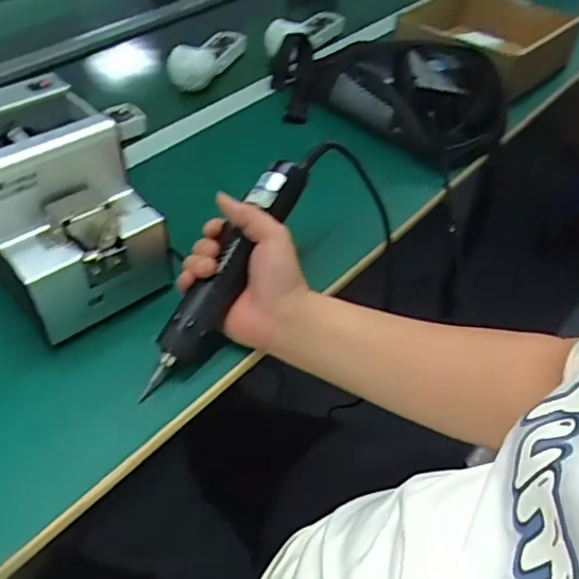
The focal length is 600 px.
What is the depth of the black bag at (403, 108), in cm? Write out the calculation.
Edge pixels: (272, 85), (505, 96)
Real size parallel to the image plane: about 29.8 cm
Apparent size = sqrt((505 - 272)^2 + (96 - 85)^2) = 233 px
Distance from the camera = focal length * real size / apparent size = 600 * 29.8 / 233 = 76.7 cm
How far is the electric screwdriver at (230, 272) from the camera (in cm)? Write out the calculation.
Edge pixels: (286, 160), (140, 402)
Real size parallel to the image plane: about 23.6 cm
Apparent size = sqrt((286 - 140)^2 + (402 - 160)^2) = 283 px
Distance from the camera = focal length * real size / apparent size = 600 * 23.6 / 283 = 50.0 cm
